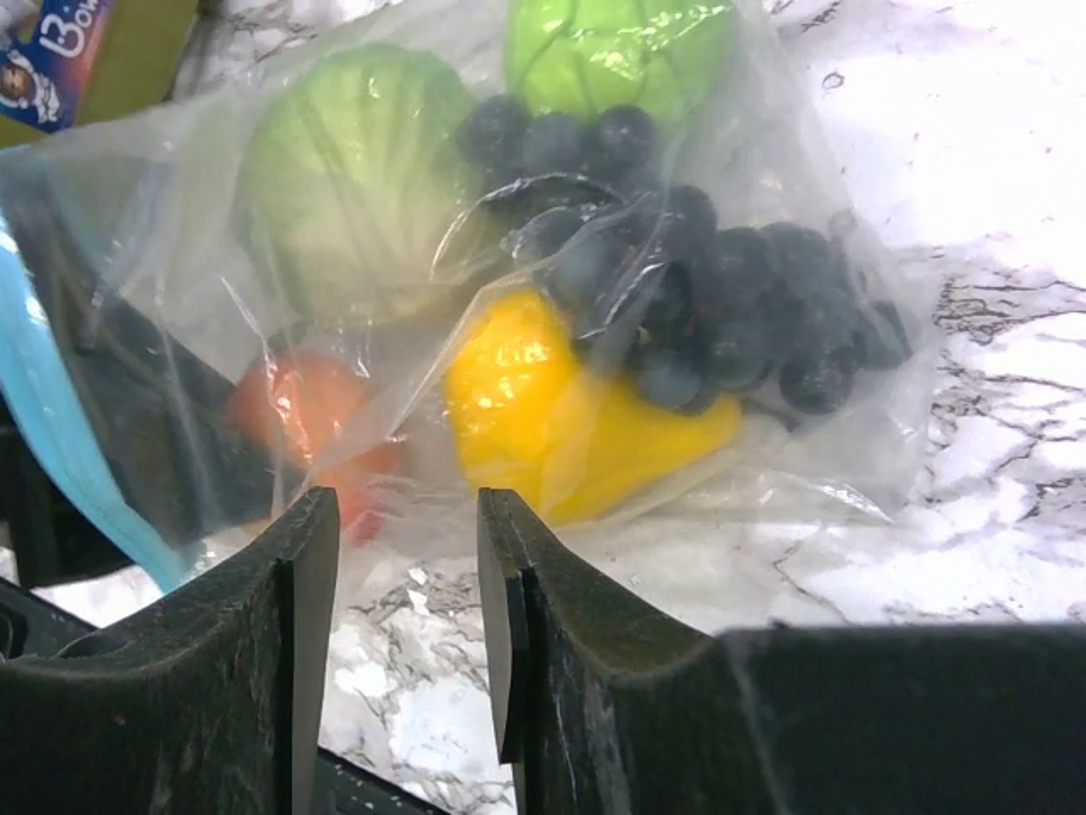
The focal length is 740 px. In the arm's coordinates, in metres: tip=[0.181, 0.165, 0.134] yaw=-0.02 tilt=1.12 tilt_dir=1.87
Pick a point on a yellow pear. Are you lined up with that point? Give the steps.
Yellow pear: at (550, 416)
Spot straight below the gripper: (571, 507)
Offset right in the image ≈ 0.005 m (measured parallel to the ground, though from here the point appears left of the landing spot)
Offset up in the image ≈ 0.024 m
Image right, in the arm's axes = (cos(yaw), sin(yaw)) = (cos(-0.02), sin(-0.02)) = (1.000, -0.020)
Image up, in the arm's axes = (-sin(yaw), cos(yaw)) = (0.020, 1.000)
Move = offset right × image right + offset up × image up = 0.005 × (1.000, -0.020) + 0.024 × (0.020, 1.000) = (0.005, 0.024) m
Target = tip + move = (0.181, 0.165) + (0.005, 0.024) = (0.186, 0.189) m
Distance to move = √(0.005² + 0.024²) = 0.025 m
Lined up (within 0.02 m)? 0.025 ≥ 0.02, so no
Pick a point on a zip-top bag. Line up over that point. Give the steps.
Zip-top bag: at (482, 287)
Spot straight below the gripper: (571, 507)
Offset right in the image ≈ -0.010 m
Offset up in the image ≈ 0.061 m
Image right, in the arm's axes = (cos(yaw), sin(yaw)) = (cos(-0.02), sin(-0.02)) = (1.000, -0.020)
Image up, in the arm's axes = (-sin(yaw), cos(yaw)) = (0.020, 1.000)
Move = offset right × image right + offset up × image up = -0.010 × (1.000, -0.020) + 0.061 × (0.020, 1.000) = (-0.009, 0.061) m
Target = tip + move = (0.181, 0.165) + (-0.009, 0.061) = (0.172, 0.226) m
Distance to move = √((-0.009)² + 0.061²) = 0.062 m
Already lined up (within 0.02 m)? 0.062 ≥ 0.02, so no
